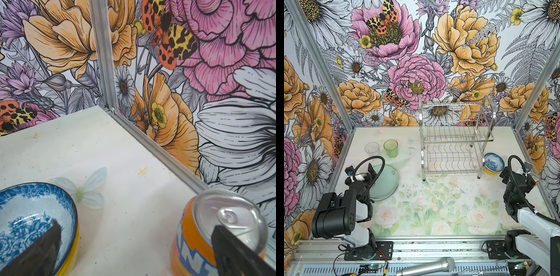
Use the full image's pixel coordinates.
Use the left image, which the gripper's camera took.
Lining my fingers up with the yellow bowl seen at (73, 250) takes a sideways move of 2.4 inches left.
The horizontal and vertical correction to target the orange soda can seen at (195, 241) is 1.8 inches right and 1.0 inches down.
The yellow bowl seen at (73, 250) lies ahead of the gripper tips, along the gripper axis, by 1.3 inches.
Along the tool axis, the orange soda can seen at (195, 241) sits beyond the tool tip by 0.5 inches.
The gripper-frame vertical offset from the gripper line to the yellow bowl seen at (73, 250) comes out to 2.7 inches down.
